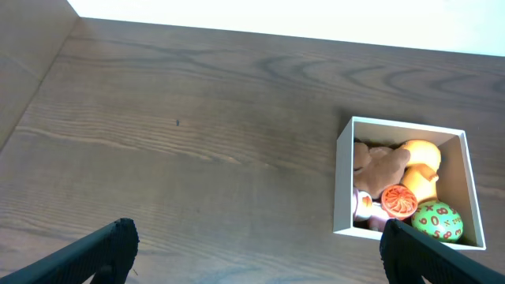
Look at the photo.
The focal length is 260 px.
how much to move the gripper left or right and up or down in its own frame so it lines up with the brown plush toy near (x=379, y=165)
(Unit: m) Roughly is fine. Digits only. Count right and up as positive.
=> +0.21, -0.15
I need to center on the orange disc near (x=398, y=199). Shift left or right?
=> right
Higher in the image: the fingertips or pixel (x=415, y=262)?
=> the fingertips
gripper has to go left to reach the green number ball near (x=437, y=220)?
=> no
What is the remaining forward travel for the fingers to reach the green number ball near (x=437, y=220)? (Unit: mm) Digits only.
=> 214
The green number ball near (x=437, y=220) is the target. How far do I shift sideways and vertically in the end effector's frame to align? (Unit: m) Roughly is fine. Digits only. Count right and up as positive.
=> +0.27, -0.19
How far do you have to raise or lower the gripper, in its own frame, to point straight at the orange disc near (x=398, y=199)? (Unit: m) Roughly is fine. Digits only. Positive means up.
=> -0.19
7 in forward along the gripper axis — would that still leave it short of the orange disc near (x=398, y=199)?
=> yes
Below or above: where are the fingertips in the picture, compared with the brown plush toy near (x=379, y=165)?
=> below
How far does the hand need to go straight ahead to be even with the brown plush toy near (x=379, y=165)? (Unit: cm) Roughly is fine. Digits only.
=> 29
